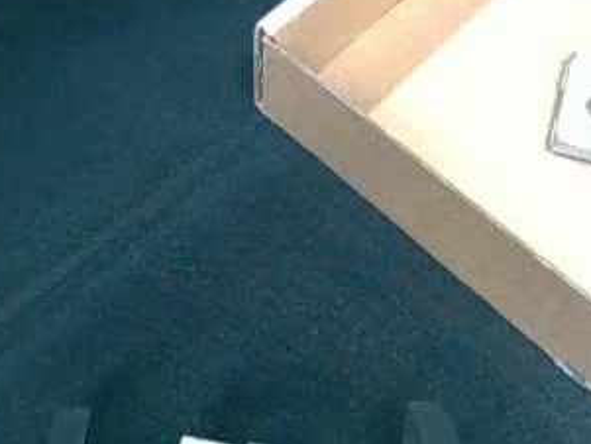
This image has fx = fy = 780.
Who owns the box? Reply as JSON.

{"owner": null, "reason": "can't tell from the photo"}

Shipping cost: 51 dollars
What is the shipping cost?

51 dollars

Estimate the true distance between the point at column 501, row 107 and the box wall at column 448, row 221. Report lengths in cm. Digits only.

6.1

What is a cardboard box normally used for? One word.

Storage

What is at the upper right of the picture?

An open cardboard box

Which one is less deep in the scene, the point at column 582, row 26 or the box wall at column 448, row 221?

box wall at column 448, row 221

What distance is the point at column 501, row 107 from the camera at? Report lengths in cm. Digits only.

24.9

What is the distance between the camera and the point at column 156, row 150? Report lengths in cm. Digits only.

23.4

